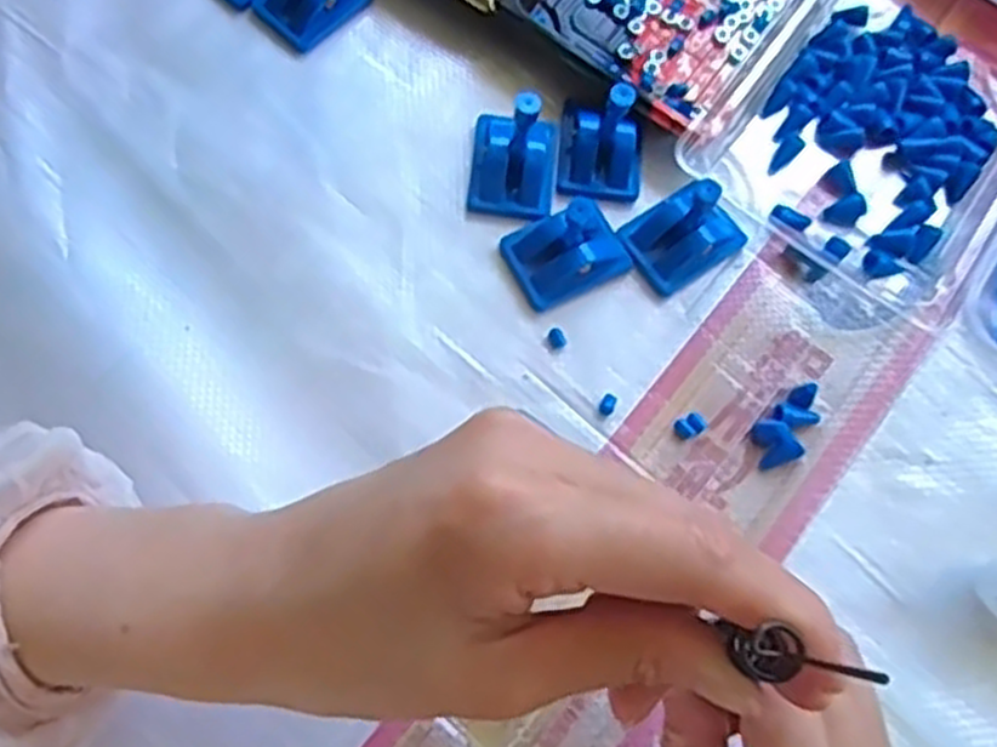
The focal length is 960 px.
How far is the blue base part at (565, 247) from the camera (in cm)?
37.8
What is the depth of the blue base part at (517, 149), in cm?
38.1
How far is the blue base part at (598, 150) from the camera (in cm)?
38.5
